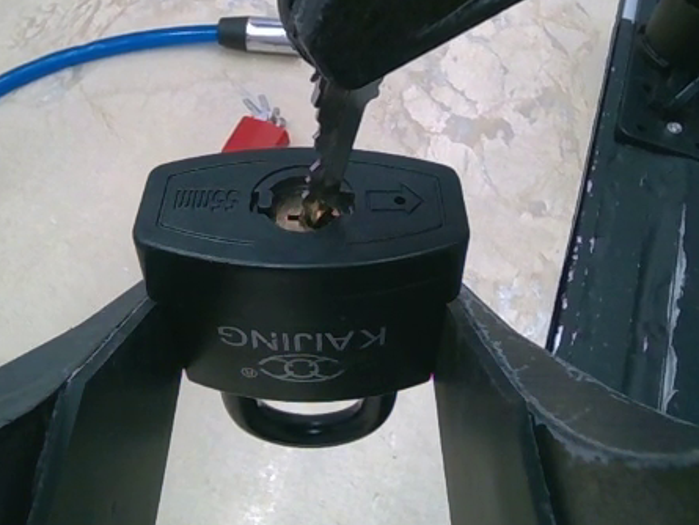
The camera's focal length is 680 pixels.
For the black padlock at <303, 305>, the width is 0.05 metres.
